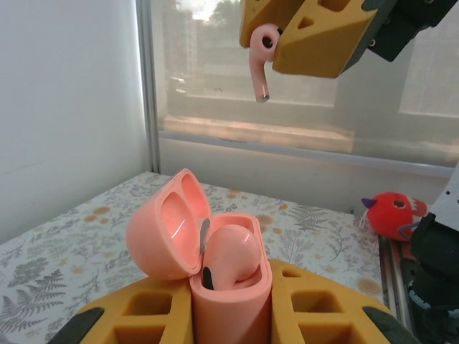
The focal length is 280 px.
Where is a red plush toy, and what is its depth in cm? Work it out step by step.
Pixel: (394, 214)
Opposite edges: (384, 235), (398, 193)
Size in the image = √((398 − 384)² + (235 − 193)²) = 44 px
Physical size ≈ 9.6 cm
Depth = focal length × physical size / size in the image = 280 × 9.6 / 44 = 61.1 cm
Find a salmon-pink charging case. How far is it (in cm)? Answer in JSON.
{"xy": [163, 238], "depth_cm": 6.3}
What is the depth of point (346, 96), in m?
0.73
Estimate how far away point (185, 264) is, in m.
0.07
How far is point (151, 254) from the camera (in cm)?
6.5
